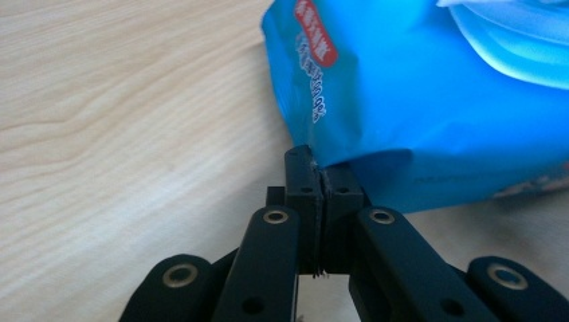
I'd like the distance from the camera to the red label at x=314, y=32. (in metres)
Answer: ~0.099 m
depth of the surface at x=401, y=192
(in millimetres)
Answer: ~94 mm
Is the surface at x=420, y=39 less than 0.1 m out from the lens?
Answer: Yep
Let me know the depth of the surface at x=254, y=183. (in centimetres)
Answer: ~13.7 cm
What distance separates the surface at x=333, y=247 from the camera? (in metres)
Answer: ~0.081 m
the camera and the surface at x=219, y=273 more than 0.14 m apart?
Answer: Nope
